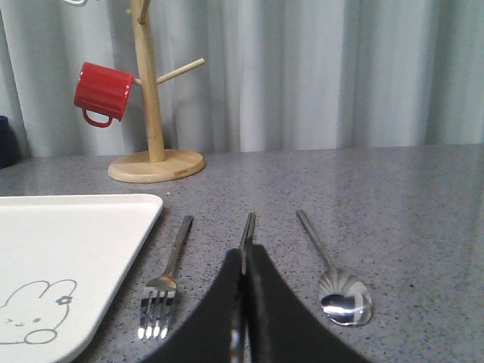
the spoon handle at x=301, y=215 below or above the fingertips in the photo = above
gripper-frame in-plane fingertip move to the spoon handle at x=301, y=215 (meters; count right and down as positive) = [+0.063, +0.116]
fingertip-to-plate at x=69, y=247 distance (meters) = 0.296
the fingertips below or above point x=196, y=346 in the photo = above
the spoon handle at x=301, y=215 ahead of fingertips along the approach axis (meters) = 0.270
